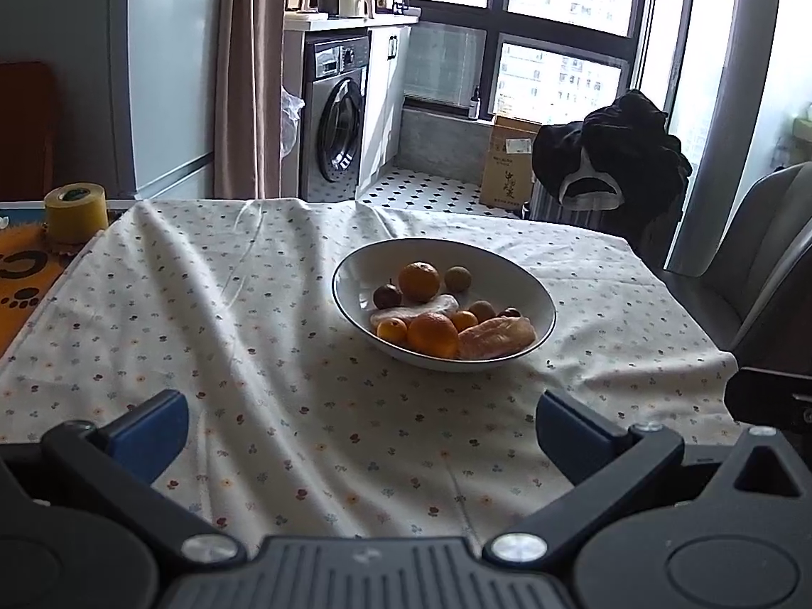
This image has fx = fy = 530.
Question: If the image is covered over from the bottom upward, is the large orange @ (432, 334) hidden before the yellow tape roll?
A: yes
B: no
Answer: A

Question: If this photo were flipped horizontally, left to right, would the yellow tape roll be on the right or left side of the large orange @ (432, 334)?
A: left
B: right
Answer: B

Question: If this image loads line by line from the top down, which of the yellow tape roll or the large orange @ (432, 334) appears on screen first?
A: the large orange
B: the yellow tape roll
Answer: B

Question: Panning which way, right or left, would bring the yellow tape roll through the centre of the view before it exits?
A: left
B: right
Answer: A

